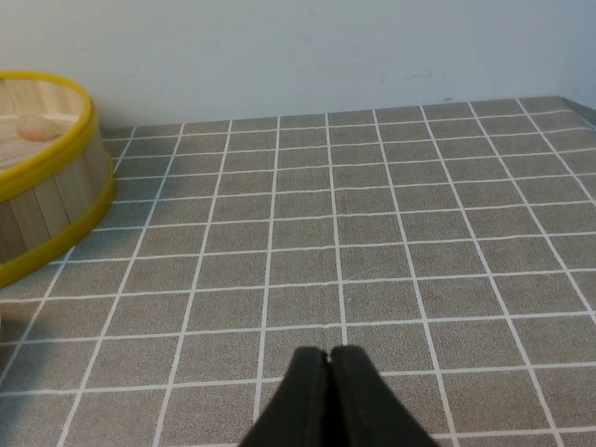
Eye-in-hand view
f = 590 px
- From where the camera stands, is the steamer basket seen at column 8, row 206 or point column 115, row 386 closer?
- point column 115, row 386
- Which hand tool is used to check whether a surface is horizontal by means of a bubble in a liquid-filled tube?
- A spirit level
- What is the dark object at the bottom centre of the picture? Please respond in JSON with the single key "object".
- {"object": "black gripper"}
- Not the pixel distance, the real one: how far is point column 569, row 115 from point column 216, row 323 (inches)?
- 15.9 inches
- How far does the steamer basket seen at column 8, row 206 sit from point column 423, row 384 (inches)?
- 10.9 inches
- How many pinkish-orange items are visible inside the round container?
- One pinkish-orange item is visible.
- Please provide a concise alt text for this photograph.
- A black gripper faces a grey surface with a pale grid pattern, with a round, yellow-rimmed container at the left edge and a pale wall behind.
